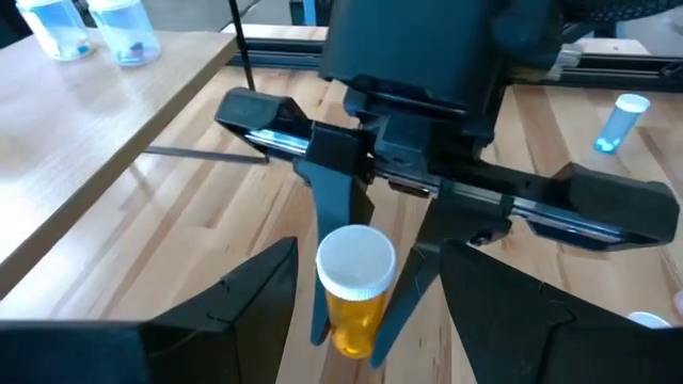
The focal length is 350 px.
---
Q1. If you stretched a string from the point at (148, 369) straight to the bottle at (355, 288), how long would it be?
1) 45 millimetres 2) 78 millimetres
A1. 2

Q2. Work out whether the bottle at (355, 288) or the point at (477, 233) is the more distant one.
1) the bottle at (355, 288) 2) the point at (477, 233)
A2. 2

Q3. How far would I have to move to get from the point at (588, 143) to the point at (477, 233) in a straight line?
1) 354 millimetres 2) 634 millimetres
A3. 1

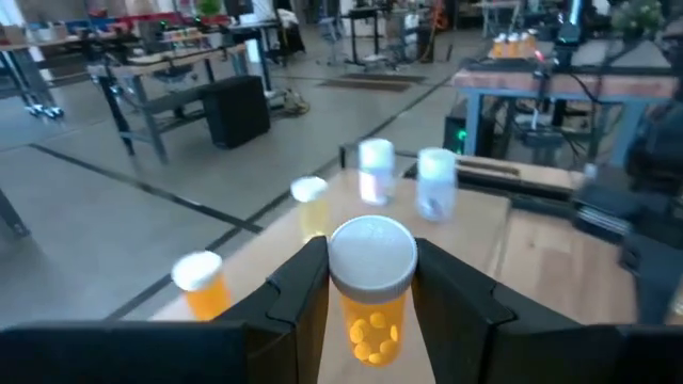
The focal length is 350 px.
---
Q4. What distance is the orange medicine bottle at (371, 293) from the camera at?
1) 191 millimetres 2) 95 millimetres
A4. 2

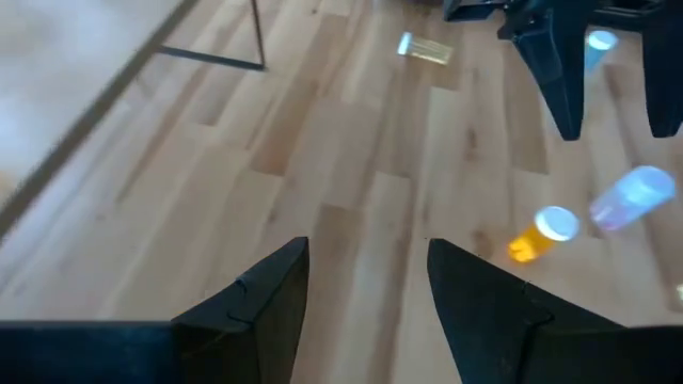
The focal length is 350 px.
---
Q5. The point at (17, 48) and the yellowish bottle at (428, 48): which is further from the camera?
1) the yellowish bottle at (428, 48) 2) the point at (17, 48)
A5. 1

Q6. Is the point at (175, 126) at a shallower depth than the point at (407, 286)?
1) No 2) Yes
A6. 1

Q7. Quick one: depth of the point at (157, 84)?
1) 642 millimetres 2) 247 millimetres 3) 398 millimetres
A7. 3

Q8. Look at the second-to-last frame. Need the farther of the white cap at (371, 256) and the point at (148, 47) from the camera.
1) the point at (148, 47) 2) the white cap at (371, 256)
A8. 1

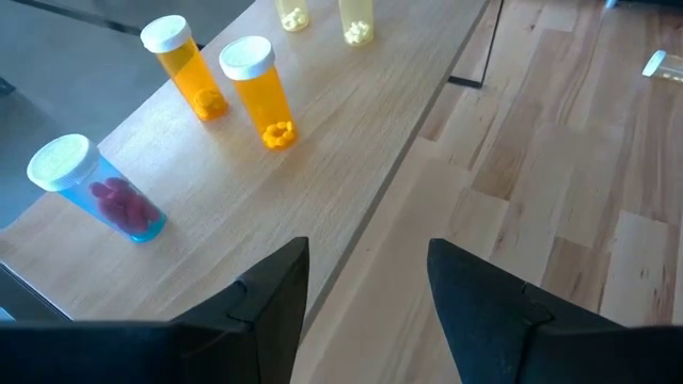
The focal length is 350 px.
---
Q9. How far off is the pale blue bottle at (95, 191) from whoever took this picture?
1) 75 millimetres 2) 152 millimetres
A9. 2

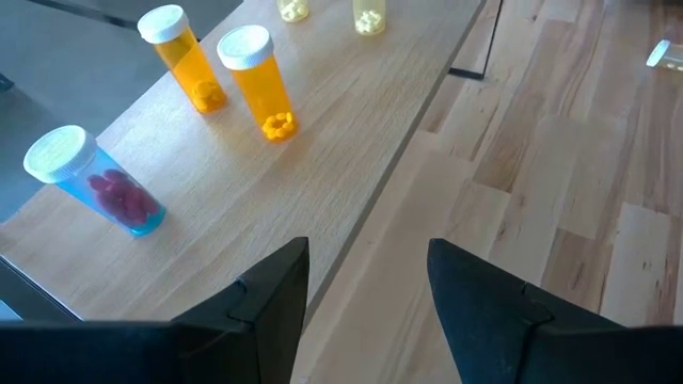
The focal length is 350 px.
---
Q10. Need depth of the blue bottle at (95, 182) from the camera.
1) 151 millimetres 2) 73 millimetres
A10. 1

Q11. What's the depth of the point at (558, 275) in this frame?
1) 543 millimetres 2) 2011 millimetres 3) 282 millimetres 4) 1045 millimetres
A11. 3

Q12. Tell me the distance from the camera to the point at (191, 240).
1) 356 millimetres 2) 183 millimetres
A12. 2

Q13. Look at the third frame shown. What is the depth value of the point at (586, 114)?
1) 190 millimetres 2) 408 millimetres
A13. 2

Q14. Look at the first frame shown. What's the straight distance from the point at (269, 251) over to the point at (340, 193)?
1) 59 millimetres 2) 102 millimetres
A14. 1

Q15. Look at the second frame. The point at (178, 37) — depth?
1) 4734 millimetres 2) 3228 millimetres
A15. 2

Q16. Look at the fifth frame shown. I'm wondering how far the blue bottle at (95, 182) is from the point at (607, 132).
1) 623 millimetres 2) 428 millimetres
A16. 2

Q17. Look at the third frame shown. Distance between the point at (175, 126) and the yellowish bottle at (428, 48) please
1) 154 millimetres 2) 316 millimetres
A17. 2

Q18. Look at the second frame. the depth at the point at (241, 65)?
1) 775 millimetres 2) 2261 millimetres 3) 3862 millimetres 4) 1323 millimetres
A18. 3

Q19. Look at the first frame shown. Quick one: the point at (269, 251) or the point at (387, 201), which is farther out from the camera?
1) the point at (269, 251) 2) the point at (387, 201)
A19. 2

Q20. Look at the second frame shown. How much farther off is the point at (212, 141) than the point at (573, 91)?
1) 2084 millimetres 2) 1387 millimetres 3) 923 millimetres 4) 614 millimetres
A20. 1

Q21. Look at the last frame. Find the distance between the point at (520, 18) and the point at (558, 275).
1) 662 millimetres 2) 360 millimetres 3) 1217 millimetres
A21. 2

